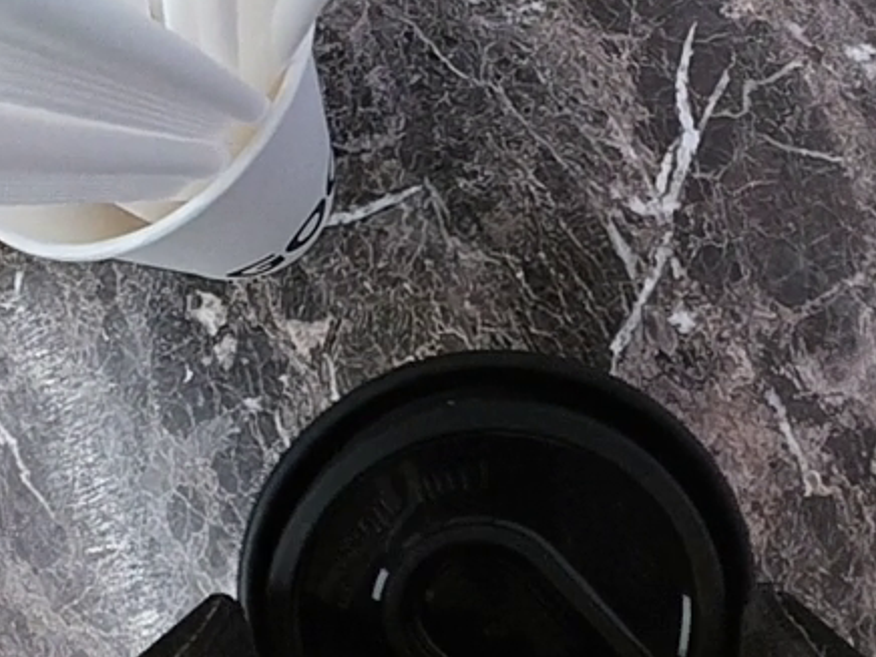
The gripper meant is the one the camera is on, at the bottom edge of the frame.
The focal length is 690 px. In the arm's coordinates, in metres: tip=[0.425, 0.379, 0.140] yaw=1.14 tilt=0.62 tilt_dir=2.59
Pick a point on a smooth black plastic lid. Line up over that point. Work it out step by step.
Smooth black plastic lid: pixel (499, 569)
Going straight down, the gripper lands at: (496, 629)
Gap right in the image ≈ 0.001 m
Gap up in the image ≈ 0.010 m
Image right, in the arm's axes = (cos(yaw), sin(yaw)) = (cos(1.14), sin(1.14)) = (0.418, 0.909)
Image up, in the arm's axes = (-sin(yaw), cos(yaw)) = (-0.909, 0.418)
Move = gap right × image right + gap up × image up = 0.001 × (0.418, 0.909) + 0.010 × (-0.909, 0.418) = (-0.009, 0.005) m
Goal = tip + move = (0.425, 0.379) + (-0.009, 0.005) = (0.416, 0.384) m
Length of the move = √((-0.009)² + 0.005²) = 0.010 m
Lined up already (within 0.02 m)? 0.010 < 0.02, so yes
